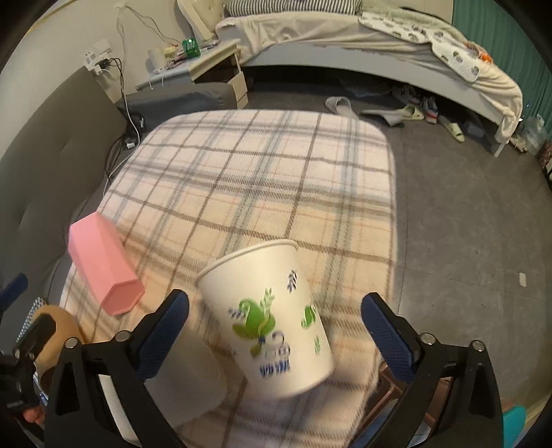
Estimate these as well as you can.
Q: Camera-to-white paper cup located at column 273, row 317 range (inches)?
A: 3.8
Q: Of the surface at column 151, row 138 and the pink faceted cup located at column 104, row 265, which sits deeper in the scene?
A: surface at column 151, row 138
Q: The surface at column 340, row 398 and the surface at column 259, row 226: which one is nearer to the camera?
A: surface at column 340, row 398
Q: Estimate the camera's range to the surface at column 372, row 242. In inches, please.
A: 6.7
Q: I need to know which of the surface at column 329, row 305 and the surface at column 255, row 355 is farther from the camera.
A: surface at column 329, row 305
Q: Where along the depth axis is the surface at column 370, row 120, counting from the camera (inches)?
A: 39.4
Q: What's the length of the vector from the white paper cup located at column 273, row 317 to the pink faceted cup located at column 104, row 265 (inches)?
A: 6.1
